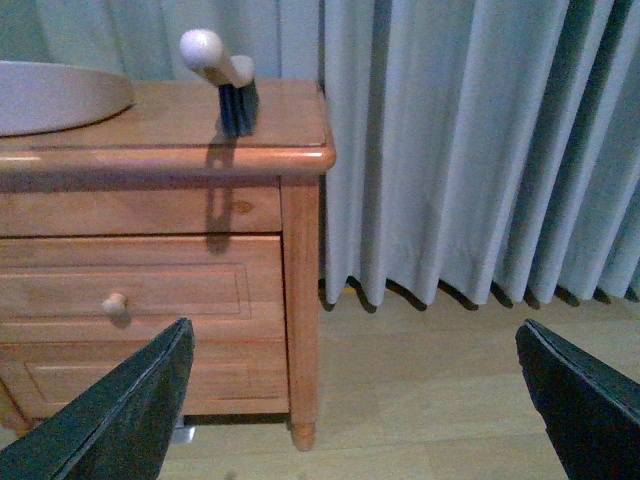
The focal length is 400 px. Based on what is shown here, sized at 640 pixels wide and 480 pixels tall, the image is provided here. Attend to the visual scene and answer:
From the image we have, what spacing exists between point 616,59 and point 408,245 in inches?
20.12

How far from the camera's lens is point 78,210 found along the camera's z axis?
402 mm

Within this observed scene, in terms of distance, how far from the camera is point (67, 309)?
18.57 inches

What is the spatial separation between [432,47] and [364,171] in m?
0.255

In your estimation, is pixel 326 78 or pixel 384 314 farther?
pixel 384 314

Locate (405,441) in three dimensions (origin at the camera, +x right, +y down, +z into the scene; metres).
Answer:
(0.151, 0.347, 0.699)

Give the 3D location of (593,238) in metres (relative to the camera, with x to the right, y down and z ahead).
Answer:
(0.631, -0.015, 0.909)

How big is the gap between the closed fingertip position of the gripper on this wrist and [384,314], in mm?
951

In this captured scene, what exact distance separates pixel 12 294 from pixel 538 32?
865mm

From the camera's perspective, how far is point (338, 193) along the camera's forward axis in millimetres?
809

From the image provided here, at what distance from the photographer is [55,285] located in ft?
1.480

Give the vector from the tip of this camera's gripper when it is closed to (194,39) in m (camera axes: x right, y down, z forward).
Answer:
(-0.098, -0.170, 0.183)

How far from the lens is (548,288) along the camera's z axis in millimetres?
971

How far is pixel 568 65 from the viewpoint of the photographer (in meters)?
0.701

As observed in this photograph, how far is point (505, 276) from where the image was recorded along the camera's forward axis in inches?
38.55

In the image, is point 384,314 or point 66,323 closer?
point 66,323

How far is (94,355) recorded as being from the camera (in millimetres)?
515

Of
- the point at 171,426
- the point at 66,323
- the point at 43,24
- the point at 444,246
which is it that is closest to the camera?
the point at 171,426

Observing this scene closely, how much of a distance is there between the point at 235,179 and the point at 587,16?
660 millimetres

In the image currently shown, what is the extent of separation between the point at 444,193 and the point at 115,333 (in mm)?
639

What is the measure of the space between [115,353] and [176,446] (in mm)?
251

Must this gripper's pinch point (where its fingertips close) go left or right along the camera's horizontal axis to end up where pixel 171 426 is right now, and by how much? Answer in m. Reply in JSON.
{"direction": "left", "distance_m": 0.041}

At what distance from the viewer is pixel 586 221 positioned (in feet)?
2.964

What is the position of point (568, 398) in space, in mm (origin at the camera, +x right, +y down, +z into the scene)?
(52, 32, 82)

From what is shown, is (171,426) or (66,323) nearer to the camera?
(171,426)

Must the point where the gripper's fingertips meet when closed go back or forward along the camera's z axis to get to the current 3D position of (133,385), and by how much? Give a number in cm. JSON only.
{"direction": "back", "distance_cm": 2.6}

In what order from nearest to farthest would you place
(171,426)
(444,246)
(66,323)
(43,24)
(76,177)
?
(171,426)
(76,177)
(66,323)
(43,24)
(444,246)
